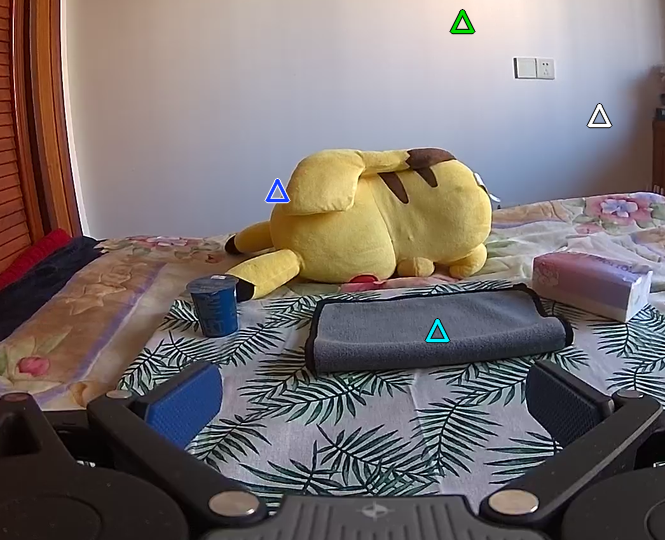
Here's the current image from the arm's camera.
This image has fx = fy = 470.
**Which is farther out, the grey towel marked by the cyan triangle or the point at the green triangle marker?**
The point at the green triangle marker

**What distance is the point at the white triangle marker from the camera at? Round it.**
1.63 meters

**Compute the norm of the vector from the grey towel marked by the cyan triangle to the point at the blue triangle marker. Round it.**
1.35 meters

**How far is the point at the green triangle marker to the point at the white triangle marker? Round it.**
0.68 meters

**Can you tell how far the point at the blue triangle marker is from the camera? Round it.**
1.79 meters

